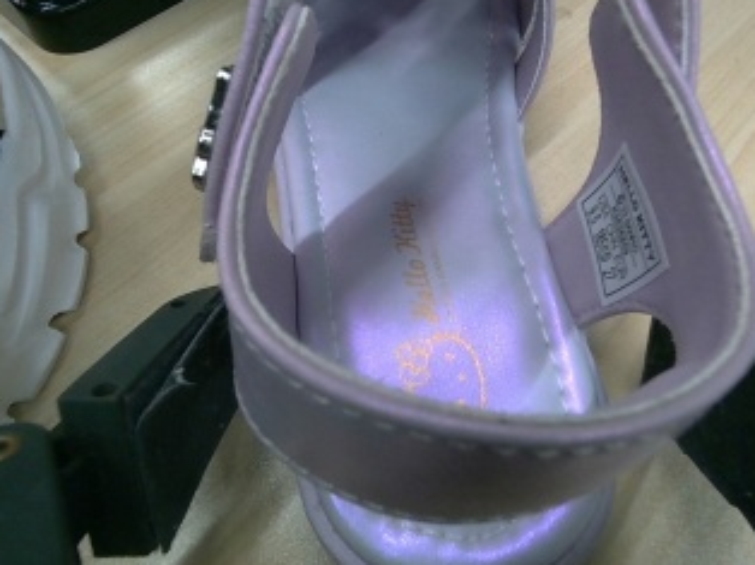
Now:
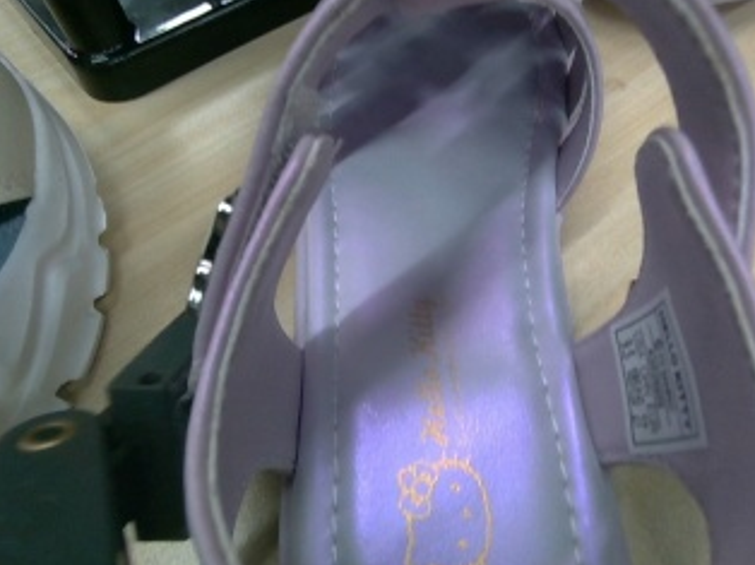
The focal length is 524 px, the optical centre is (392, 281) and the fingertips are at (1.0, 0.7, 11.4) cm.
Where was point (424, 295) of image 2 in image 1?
[403, 198]
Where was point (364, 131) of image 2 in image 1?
[330, 59]
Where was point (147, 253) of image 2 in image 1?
[124, 192]
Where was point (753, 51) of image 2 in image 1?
out of view
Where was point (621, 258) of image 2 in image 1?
[579, 165]
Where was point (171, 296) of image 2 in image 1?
[154, 232]
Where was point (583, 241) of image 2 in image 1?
[543, 152]
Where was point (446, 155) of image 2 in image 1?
[410, 76]
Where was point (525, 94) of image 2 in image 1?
[479, 18]
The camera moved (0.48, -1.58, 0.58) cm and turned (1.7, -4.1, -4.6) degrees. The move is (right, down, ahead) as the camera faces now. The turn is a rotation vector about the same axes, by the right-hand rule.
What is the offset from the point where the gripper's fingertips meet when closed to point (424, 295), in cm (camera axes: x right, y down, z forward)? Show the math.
Same point in image 1: (403, 198)
Lens distortion: small
Corrected for the turn = (403, 198) rotated by (-1.7, 4.1, 4.6) degrees = (446, 216)
Disparity in y = 216 − 295 = -79 px
Pixels from centre = 216 − 281 = -65 px
Depth = (focal length × move down − pixels from centre × move ahead) ÷ disparity = (524 × (-1.58) − (-65) × 0.58) ÷ (-79) = (-827.92 − (-37.7)) ÷ (-79) = -790.22 ÷ (-79) = 10.0 cm
Right of the camera = (x − centre x) × depth ÷ focal length = (424 − 392) × 10.0 ÷ 524 = 0.6 cm
Down from the camera = (y − centre y) × depth ÷ focal length = (295 − 281) × 10.0 ÷ 524 = 0.3 cm
Offset = (right, down, depth) − fingertips = (0.6, 0.3, 10.0) − (1.0, 0.7, 11.4) = (-0.4, -0.4, -1.4) cm
If I closed now, would that point be between the fingertips? yes
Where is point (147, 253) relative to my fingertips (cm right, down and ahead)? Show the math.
Same point in image 1: (124, 192)
Lens distortion: small
Corrected for the turn = (124, 192) rotated by (-1.7, 4.1, 4.6) degrees = (178, 192)
Disparity in y = 192 − 253 = -61 px
Pixels from centre = 192 − 281 = -89 px
Depth = (focal length × move down − pixels from centre × move ahead) ÷ disparity = (524 × (-1.58) − (-89) × 0.58) ÷ (-61) = (-827.92 − (-51.62)) ÷ (-61) = -776.3 ÷ (-61) = 12.7 cm
Right of the camera = (x − centre x) × depth ÷ focal length = (147 − 392) × 12.7 ÷ 524 = -5.9 cm
Down from the camera = (y − centre y) × depth ÷ focal length = (253 − 281) × 12.7 ÷ 524 = -0.7 cm
Offset = (right, down, depth) − fingertips = (-5.9, -0.7, 12.7) − (1.0, 0.7, 11.4) = (-6.9, -1.4, 1.3) cm
If I closed now, would that point be between the fingertips? no
